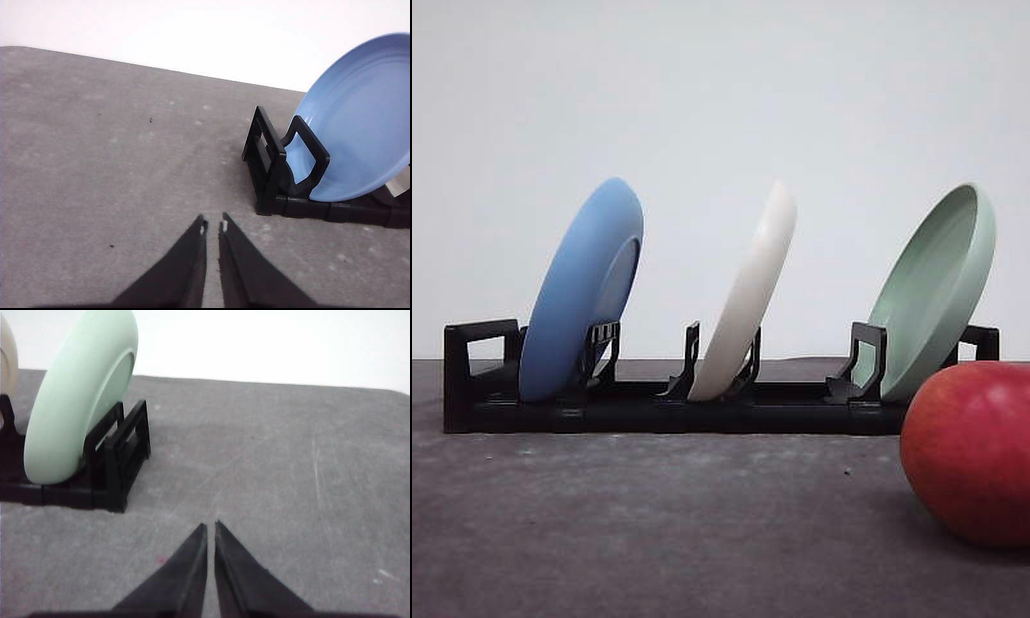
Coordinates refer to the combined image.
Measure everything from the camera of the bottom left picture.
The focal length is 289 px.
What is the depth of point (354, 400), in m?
0.62
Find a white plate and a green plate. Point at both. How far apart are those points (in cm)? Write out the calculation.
White plate: pixel (5, 355), depth ≈ 33.3 cm
Green plate: pixel (77, 393), depth ≈ 21.9 cm
Offset across the image ≈ 15.3 cm
Depth offset = 33.3 - 21.9 = 11.4 cm
Total distance = √(offset across the image² + depth offset²) = √(15.3² + 11.4²) = 19.1 cm
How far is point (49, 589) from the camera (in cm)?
22.5
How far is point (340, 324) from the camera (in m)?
0.63
